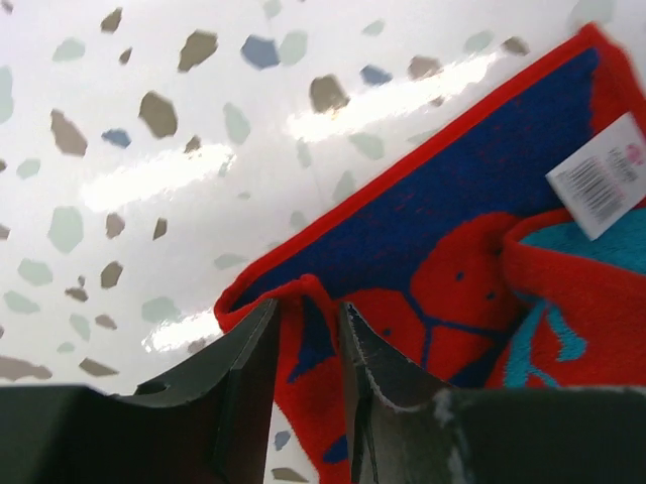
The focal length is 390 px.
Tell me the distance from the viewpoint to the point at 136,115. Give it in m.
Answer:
Roughly 0.163 metres from the viewpoint.
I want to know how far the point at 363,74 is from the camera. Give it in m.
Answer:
Around 0.157 metres.
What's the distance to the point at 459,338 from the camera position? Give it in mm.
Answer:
The point at 459,338 sits about 174 millimetres away.
